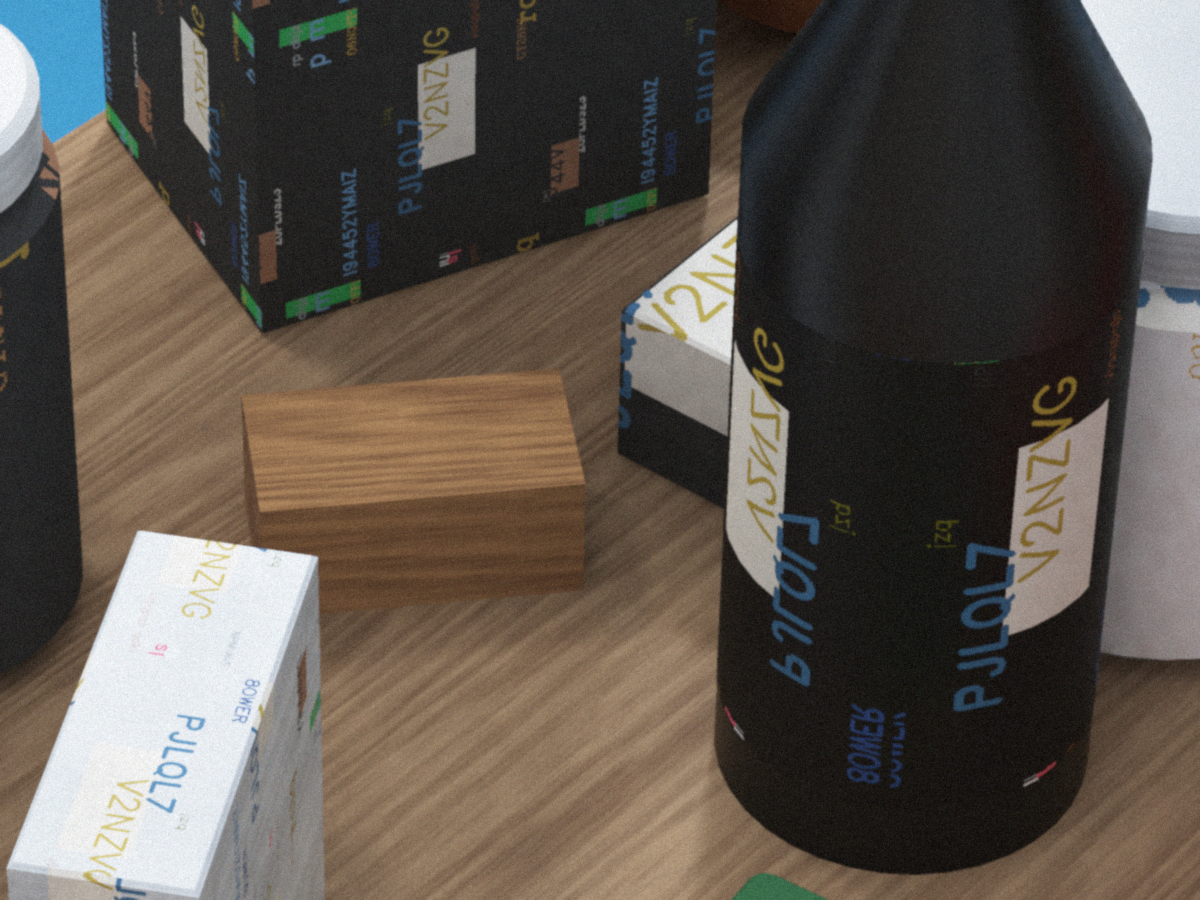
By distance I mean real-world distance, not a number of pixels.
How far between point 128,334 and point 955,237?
23.5 cm

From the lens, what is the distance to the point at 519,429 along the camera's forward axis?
3.094ft

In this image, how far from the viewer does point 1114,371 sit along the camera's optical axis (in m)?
0.846

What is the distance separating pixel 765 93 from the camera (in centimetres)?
83.4

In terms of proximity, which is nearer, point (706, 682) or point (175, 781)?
point (175, 781)

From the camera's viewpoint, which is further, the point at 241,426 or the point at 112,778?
the point at 241,426

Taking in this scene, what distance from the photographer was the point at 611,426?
982 millimetres

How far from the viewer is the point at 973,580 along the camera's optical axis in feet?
2.805

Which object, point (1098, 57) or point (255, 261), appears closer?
point (1098, 57)

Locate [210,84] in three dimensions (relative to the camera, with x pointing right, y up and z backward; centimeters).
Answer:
(-7.1, 6.6, -98.3)

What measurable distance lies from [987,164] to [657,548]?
0.548ft

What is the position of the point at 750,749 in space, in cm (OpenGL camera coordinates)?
(2.5, -5.0, -89.8)

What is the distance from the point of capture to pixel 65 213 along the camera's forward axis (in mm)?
1026

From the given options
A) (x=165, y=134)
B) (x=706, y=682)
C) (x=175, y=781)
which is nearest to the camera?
(x=175, y=781)

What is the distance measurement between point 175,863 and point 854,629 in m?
0.131

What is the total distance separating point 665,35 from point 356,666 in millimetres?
144

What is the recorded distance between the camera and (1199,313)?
88.2cm

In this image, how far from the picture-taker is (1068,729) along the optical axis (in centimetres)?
89.4

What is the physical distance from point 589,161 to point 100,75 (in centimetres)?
143.6

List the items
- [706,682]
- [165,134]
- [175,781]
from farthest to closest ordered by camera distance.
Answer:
1. [165,134]
2. [706,682]
3. [175,781]

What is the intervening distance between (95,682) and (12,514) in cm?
9.1

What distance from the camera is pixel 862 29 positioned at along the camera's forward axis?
0.811 m

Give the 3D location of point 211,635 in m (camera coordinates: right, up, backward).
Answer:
(-0.059, -0.028, -0.825)
